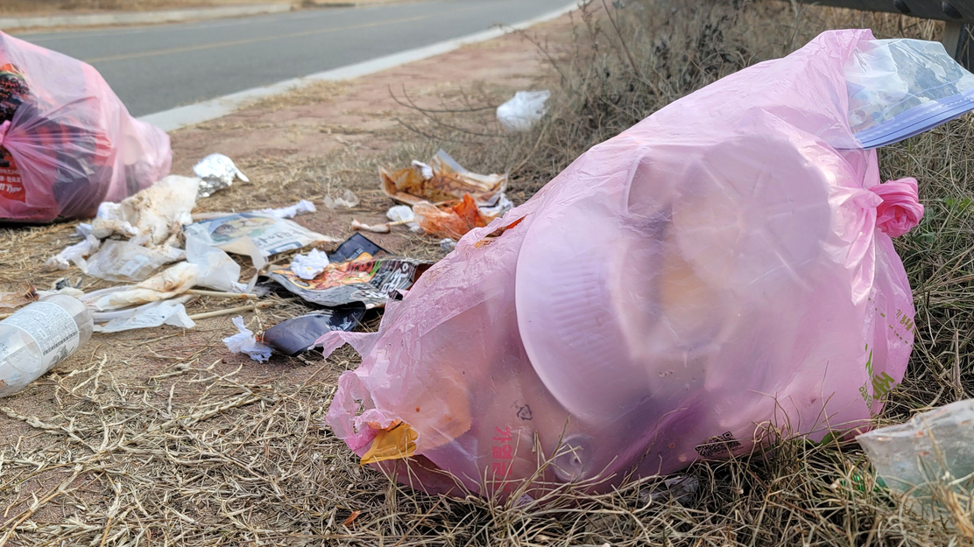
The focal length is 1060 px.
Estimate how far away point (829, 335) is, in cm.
70.1
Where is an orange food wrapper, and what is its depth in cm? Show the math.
Location: (441, 183)
Edges: (381, 180), (506, 184)
Span in the image = sqrt((506 - 381)^2 + (184 - 180)^2) = 125 px
Physical span: about 18.3 cm
Distance from the camera = focal length * physical span / span in the image = 1060 * 18.3 / 125 = 155.2 cm
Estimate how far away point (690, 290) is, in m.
0.70
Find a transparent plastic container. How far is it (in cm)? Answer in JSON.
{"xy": [11, 353], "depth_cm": 97.4}
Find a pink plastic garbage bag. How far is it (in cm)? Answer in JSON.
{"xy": [657, 296], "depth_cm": 70.4}
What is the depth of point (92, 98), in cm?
145.9
